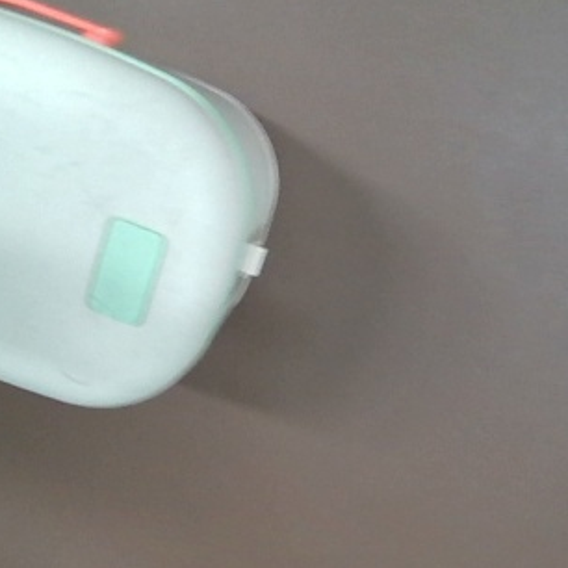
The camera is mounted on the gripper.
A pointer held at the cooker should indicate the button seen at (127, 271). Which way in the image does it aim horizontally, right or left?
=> Right
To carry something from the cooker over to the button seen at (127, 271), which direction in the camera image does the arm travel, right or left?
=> Right
